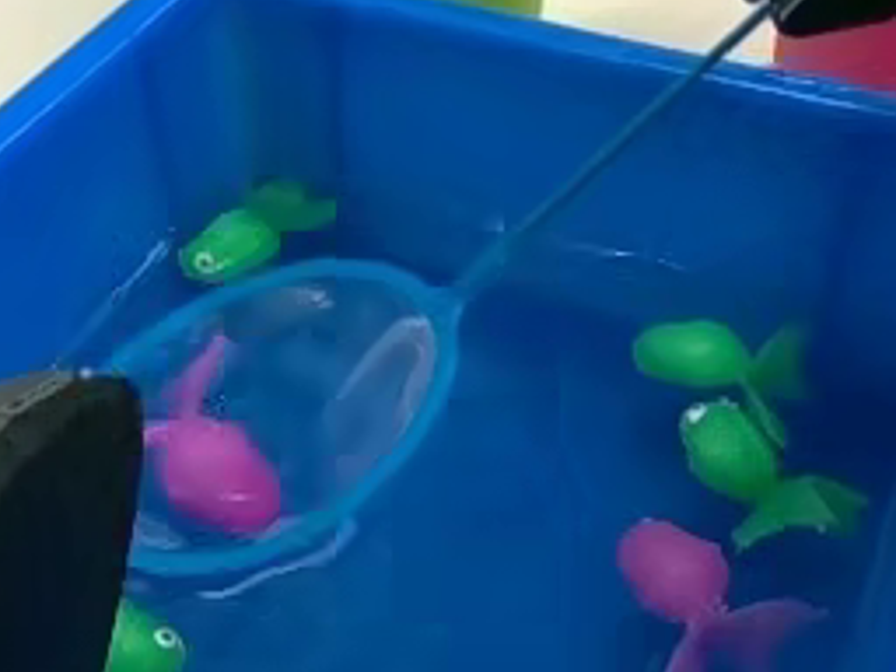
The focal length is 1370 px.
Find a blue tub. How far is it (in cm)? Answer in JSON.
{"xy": [470, 649], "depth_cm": 23.4}
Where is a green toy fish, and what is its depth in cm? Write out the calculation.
Position in the image: (236, 239)
Edge pixels: (188, 271), (312, 193)
Size in pixels = sqrt((312 - 188)^2 + (271 - 193)^2) = 146 px
Actual size ≈ 3.4 cm
Depth = focal length * actual size / size in pixels = 1370 * 3.4 / 146 = 31.9 cm
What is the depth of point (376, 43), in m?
0.286
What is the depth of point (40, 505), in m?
0.075
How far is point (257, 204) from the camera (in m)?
0.316
